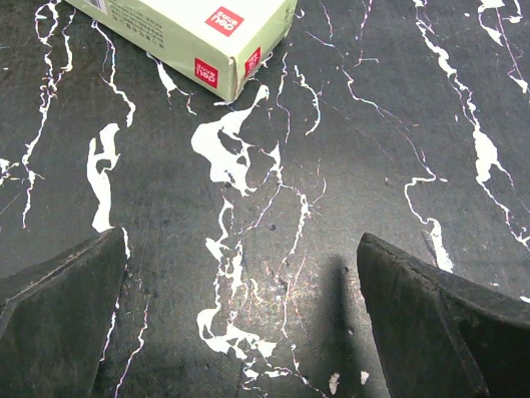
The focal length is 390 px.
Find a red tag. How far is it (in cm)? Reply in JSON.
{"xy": [222, 21], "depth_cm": 16.2}
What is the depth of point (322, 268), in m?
0.160
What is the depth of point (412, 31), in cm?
21.4
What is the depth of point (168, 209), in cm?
16.5
